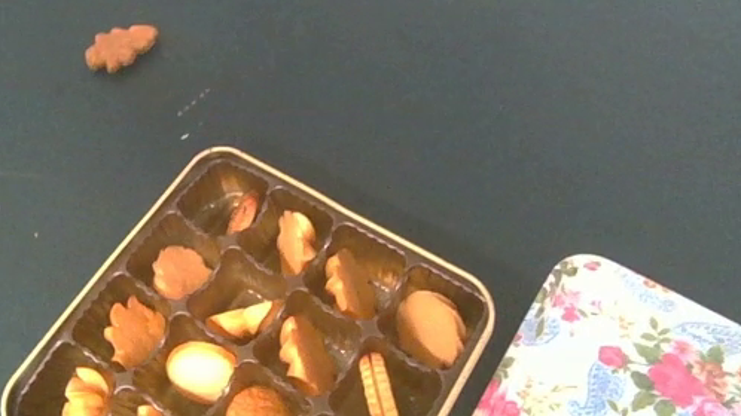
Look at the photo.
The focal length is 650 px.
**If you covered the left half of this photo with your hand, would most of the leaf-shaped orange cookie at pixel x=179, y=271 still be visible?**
no

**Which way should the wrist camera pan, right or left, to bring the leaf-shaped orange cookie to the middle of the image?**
left

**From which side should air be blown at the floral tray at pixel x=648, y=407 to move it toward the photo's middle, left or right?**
right

